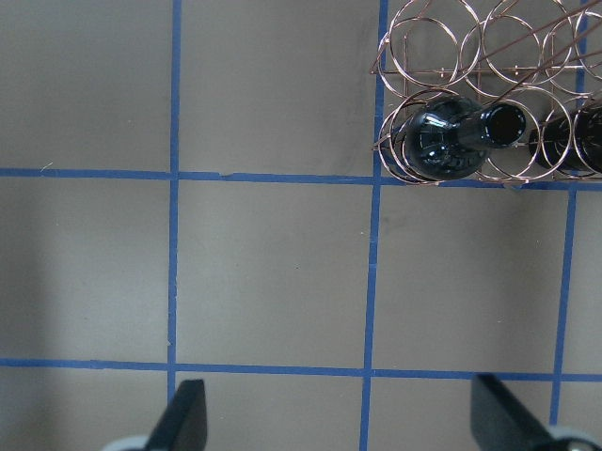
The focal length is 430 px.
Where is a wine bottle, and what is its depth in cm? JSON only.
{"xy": [452, 133], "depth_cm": 33.6}
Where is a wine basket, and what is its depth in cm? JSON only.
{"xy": [528, 54], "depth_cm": 51.1}
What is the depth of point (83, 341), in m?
0.541
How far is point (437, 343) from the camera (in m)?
0.540
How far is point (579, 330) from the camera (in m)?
0.538
